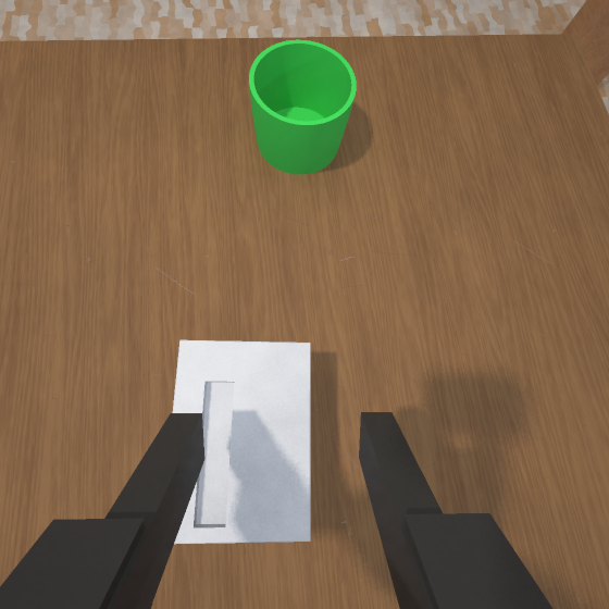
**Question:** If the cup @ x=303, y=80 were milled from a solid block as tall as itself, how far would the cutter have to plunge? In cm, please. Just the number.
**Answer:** 5.7

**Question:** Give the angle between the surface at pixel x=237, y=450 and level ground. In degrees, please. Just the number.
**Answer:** 0

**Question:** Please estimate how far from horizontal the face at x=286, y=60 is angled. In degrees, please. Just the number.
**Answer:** 88

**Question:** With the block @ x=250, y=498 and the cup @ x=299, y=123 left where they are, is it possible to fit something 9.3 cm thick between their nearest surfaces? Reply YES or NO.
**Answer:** YES

